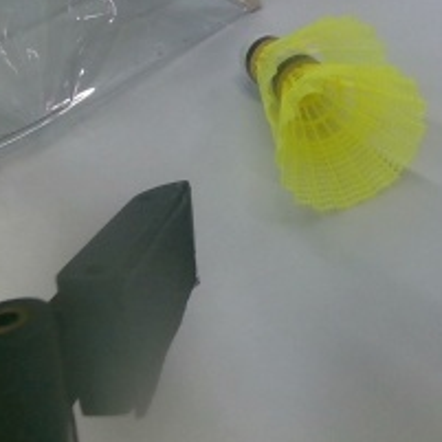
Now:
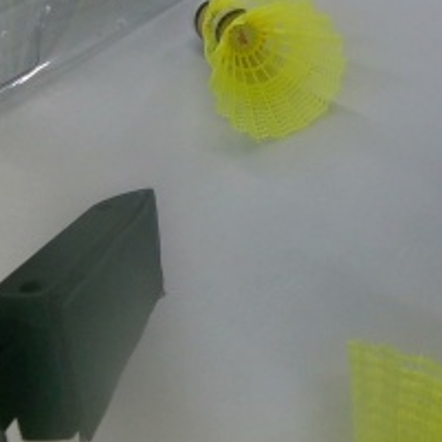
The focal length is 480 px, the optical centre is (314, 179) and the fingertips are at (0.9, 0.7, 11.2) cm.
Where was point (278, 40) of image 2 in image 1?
[344, 93]
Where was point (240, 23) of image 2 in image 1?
[313, 77]
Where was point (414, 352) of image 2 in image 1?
out of view
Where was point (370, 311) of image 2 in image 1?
out of view
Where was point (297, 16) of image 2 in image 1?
[375, 74]
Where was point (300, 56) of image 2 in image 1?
[369, 112]
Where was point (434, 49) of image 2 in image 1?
out of view
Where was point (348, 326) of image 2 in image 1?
out of view
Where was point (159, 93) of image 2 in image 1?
[205, 140]
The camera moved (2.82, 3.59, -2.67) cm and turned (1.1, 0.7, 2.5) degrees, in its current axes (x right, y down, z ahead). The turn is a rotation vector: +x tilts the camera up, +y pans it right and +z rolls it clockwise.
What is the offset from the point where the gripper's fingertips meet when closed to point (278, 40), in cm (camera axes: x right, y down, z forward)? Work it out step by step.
Match in image 1: (344, 93)
Lens distortion: small
With the camera's turn undone = (344, 93) rotated by (-1.1, -0.7, -2.5) degrees = (334, 101)
Shift in y = 101 - 40 = 61 px
Pixels from centre = 101 - 179 = -78 px
Depth = (focal length * move down - pixels from centre * move ahead) / shift = (480 * 3.59 - (-78) * (-2.67)) / 61 = (1723.2 - 208.26) / 61 = 1514.94 / 61 = 24.8 cm
Right of the camera = (x - centre x) * depth / focal length = (278 - 314) * 24.8 / 480 = -1.9 cm
Down from the camera = (y - centre y) * depth / focal length = (40 - 179) * 24.8 / 480 = -7.2 cm
From the fingertips = (right, down, depth) - fingertips = (-1.9, -7.2, 24.8) - (0.9, 0.7, 11.2) = (-2.8, -7.9, 13.6) cm
Between the fingers? no
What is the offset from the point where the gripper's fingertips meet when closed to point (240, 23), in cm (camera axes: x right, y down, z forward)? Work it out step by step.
Match in image 1: (313, 77)
Lens distortion: small
With the camera's turn undone = (313, 77) rotated by (-1.1, -0.7, -2.5) degrees = (303, 87)
Shift in y = 87 - 23 = 64 px
Pixels from centre = 87 - 179 = -92 px
Depth = (focal length * move down - pixels from centre * move ahead) / shift = (480 * 3.59 - (-92) * (-2.67)) / 64 = (1723.2 - 245.64) / 64 = 1477.56 / 64 = 23.1 cm
Right of the camera = (x - centre x) * depth / focal length = (240 - 314) * 23.1 / 480 = -3.6 cm
Down from the camera = (y - centre y) * depth / focal length = (23 - 179) * 23.1 / 480 = -7.5 cm
From the fingertips = (right, down, depth) - fingertips = (-3.6, -7.5, 23.1) - (0.9, 0.7, 11.2) = (-4.5, -8.2, 11.9) cm
Between the fingers? no
